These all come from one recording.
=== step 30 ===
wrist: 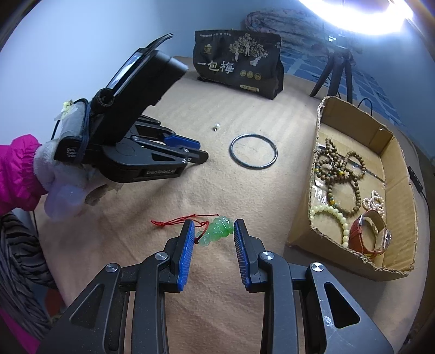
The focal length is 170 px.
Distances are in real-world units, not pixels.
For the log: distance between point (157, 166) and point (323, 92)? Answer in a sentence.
The Euclidean distance from point (157, 166) to point (323, 92) measures 48.4 cm.

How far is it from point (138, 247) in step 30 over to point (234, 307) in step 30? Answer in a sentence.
Measured in 3D, the distance from point (138, 247) in step 30 to point (234, 307) in step 30 is 12.5 cm.

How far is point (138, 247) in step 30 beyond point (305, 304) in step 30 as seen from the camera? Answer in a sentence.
How much farther point (138, 247) in step 30 is than point (305, 304) in step 30 from the camera: 11.4 cm.

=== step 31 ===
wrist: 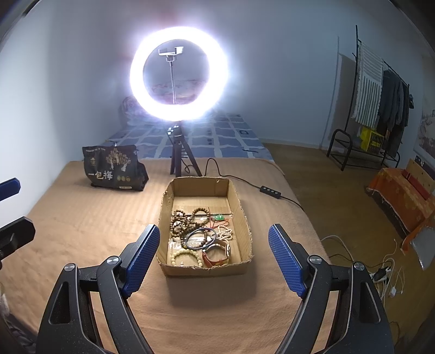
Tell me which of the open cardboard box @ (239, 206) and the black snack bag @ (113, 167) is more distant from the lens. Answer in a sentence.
Between the open cardboard box @ (239, 206) and the black snack bag @ (113, 167), the one lying at greater depth is the black snack bag.

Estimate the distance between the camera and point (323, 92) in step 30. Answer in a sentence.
The depth of point (323, 92) in step 30 is 35.1 cm.

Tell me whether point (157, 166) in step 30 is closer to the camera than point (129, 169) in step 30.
No.

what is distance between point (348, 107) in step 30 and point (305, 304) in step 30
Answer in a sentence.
A straight line from point (348, 107) in step 30 to point (305, 304) in step 30 would be 31.2 cm long.

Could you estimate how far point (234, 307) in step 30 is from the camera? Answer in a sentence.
In camera coordinates, point (234, 307) in step 30 has a depth of 12.7 cm.

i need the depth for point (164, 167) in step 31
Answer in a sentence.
The z-distance from the camera to point (164, 167) in step 31 is 62.3 cm.

